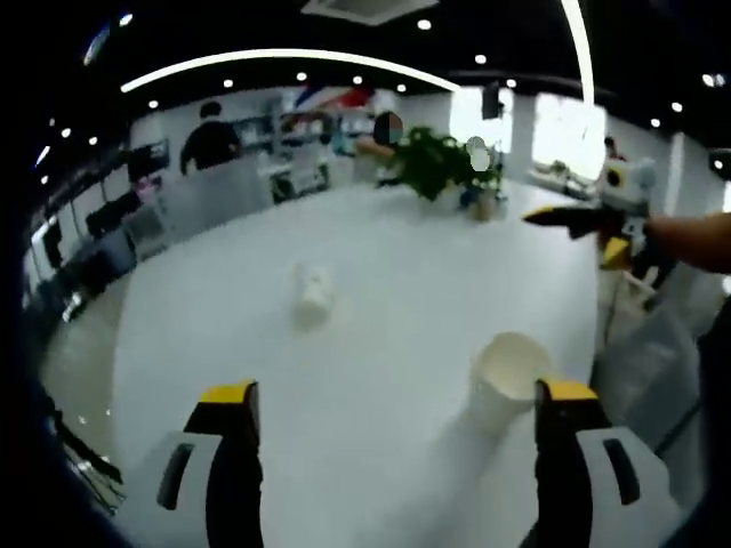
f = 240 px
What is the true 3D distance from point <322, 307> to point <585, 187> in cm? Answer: ~350.5 cm
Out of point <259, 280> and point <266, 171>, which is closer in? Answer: Point <259, 280>
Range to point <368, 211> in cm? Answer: ~84.8 cm
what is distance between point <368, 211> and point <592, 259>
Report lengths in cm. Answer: ~78.9 cm
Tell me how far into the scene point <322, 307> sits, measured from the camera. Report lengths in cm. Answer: ~35.2 cm
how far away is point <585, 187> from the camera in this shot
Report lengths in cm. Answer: ~225.7 cm
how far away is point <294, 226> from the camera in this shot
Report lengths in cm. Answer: ~74.5 cm
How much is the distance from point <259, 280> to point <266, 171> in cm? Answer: ~256.7 cm
